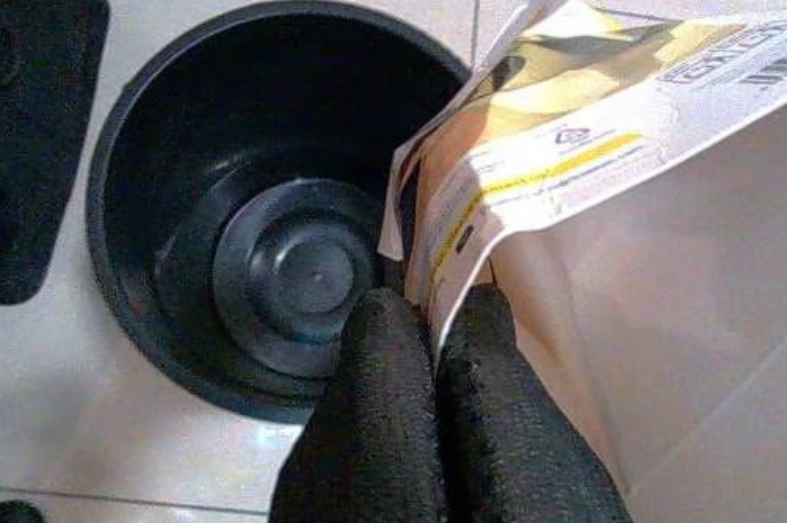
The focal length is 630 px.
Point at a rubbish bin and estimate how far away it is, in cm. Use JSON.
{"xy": [245, 149], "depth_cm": 52.3}
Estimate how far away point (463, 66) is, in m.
0.374
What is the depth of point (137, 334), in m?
0.336
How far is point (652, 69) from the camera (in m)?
0.109
